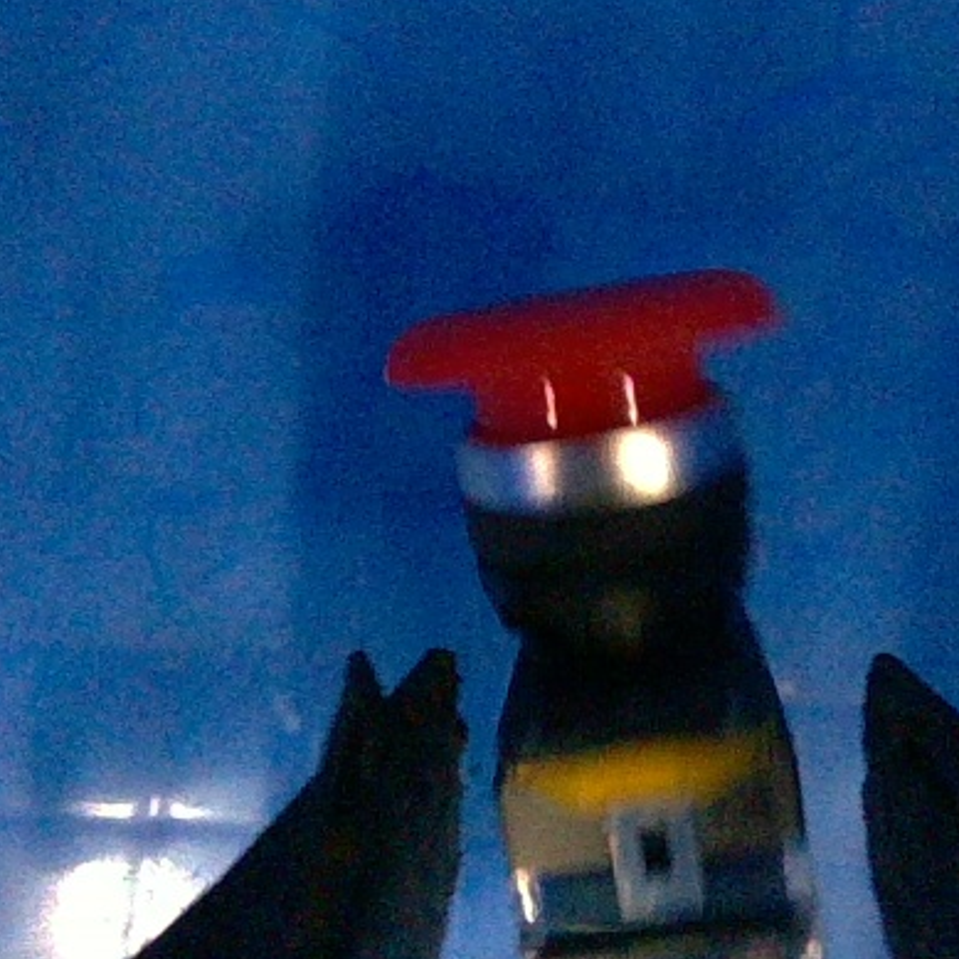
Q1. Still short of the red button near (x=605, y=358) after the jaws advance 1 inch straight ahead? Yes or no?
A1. No

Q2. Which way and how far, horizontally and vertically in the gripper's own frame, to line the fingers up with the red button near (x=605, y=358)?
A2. 0.6 cm left, 3.1 cm up

